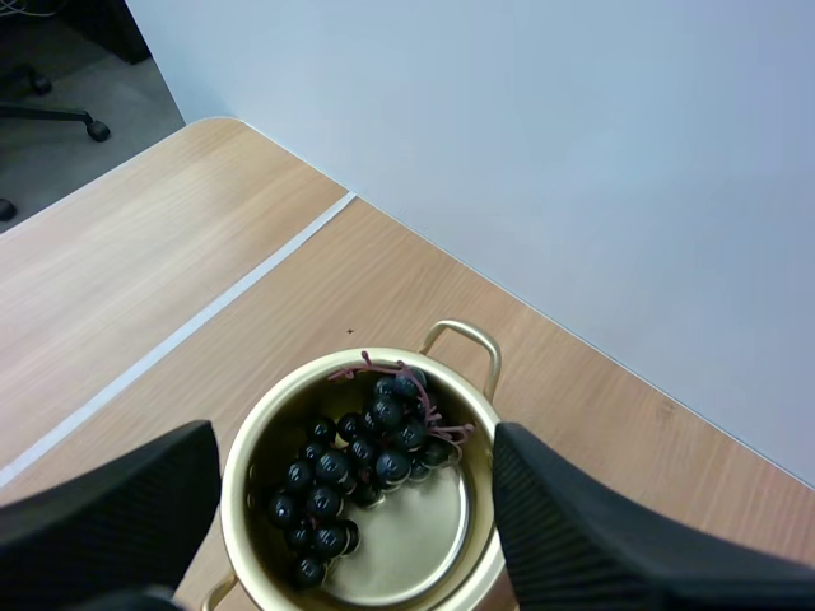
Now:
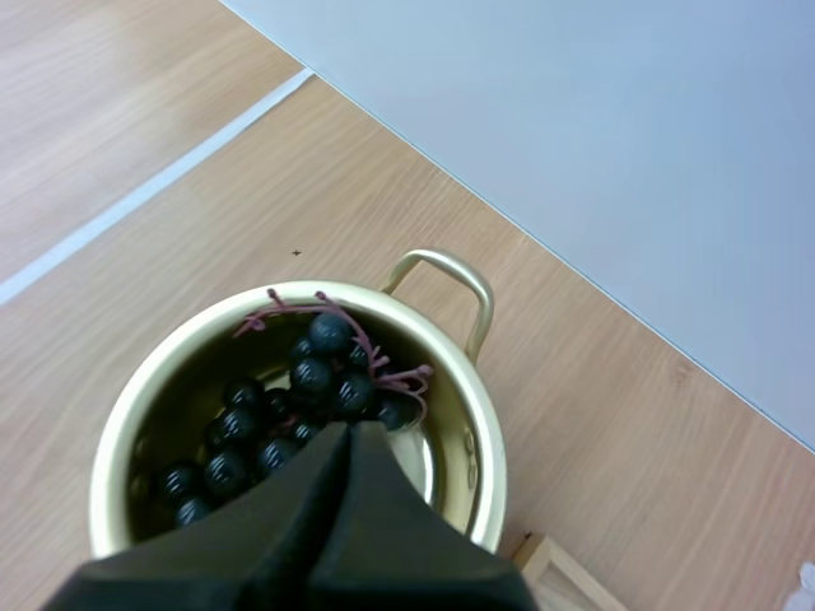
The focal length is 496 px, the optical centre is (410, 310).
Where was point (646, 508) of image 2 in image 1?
hidden
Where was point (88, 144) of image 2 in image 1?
[191, 259]
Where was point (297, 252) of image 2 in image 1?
[350, 331]
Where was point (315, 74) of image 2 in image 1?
[357, 196]
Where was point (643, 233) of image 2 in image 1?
[625, 300]
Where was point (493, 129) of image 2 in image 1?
[498, 227]
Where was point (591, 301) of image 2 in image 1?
[586, 356]
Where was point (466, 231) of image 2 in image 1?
[481, 307]
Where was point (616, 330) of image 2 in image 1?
[609, 378]
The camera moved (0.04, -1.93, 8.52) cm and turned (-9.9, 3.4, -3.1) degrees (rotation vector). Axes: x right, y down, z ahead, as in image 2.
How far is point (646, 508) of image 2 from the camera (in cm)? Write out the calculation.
In image 1: hidden, so can't triangulate
Depth by eye ≈ 27.1 cm
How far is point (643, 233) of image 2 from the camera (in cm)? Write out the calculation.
In image 1: (625, 300)
Lens distortion: small
Without the rotation = (625, 300) rotated by (9.9, -3.4, 3.1) degrees = (597, 225)
Disparity in x = 597 - 643 = -46 px
Pixels from centre = 597 - 410 = 187 px
Depth = (focal length * move right - pixels from centre * move ahead) / disparity = (496 * 0.04 - 187 * 8.52) / (-46) = (19.84 - 1593.24) / (-46) = -1573.4 / (-46) = 34.2 cm
